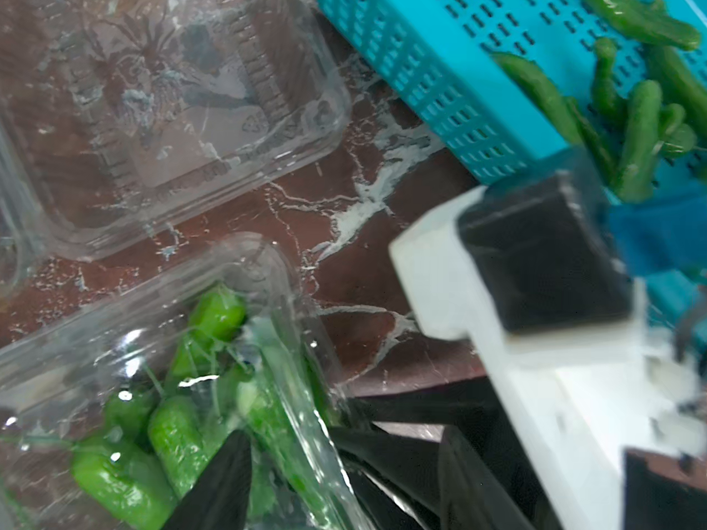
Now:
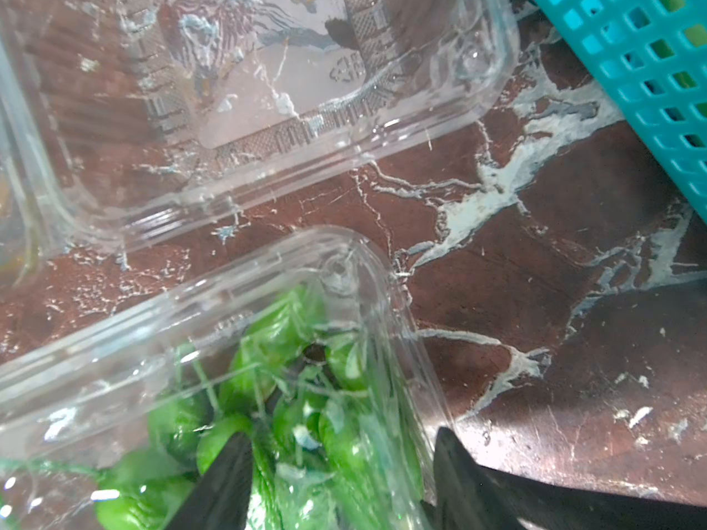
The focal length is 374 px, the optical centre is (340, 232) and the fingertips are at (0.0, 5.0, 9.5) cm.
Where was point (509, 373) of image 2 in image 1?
[394, 332]
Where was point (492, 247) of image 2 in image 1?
[372, 241]
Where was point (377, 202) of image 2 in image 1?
[285, 216]
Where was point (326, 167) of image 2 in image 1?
[237, 188]
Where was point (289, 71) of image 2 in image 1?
[211, 127]
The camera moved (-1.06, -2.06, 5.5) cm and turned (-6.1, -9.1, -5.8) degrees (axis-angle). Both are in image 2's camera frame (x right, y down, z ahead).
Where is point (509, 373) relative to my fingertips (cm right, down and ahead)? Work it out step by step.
Same point in image 1: (394, 332)
Lens distortion: small
With the camera's turn undone = (394, 332) rotated by (6.1, 9.1, 5.8) degrees = (446, 301)
Shift in y = 301 - 373 = -72 px
Pixels from centre = 301 - 232 = 69 px
Depth = (focal length * move down - pixels from centre * move ahead) / shift = (374 * (-2.06) - 69 * 5.5) / (-72) = (-770.44 - 379.5) / (-72) = -1149.94 / (-72) = 16.0 cm
Right of the camera ~ 7.2 cm
Down from the camera ~ 5.7 cm
From the fingertips = (right, down, depth) - fingertips = (7.2, 5.7, 16.0) - (0.0, 5.0, 9.5) = (7.2, 0.7, 6.5) cm
Would the fingertips close on that exact spot? no
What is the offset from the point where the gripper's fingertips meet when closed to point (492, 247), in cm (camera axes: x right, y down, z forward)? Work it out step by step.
Same point in image 1: (372, 241)
Lens distortion: small
With the camera's turn undone = (372, 241) rotated by (6.1, 9.1, 5.8) degrees = (434, 207)
Shift in x = 434 - 492 = -58 px
Pixels from centre = 434 - 340 = 94 px
Depth = (focal length * move right - pixels from centre * move ahead) / shift = (374 * (-1.06) - 94 * 5.5) / (-58) = (-396.44 - 517) / (-58) = -913.44 / (-58) = 15.7 cm
Right of the camera = (x - centre x) * depth / focal length = (492 - 340) * 15.7 / 374 = 6.4 cm
Down from the camera = (y - centre y) * depth / focal length = (247 - 232) * 15.7 / 374 = 0.6 cm
From the fingertips = (right, down, depth) - fingertips = (6.4, 0.6, 15.7) - (0.0, 5.0, 9.5) = (6.4, -4.4, 6.2) cm
Would the fingertips close on that exact spot? no
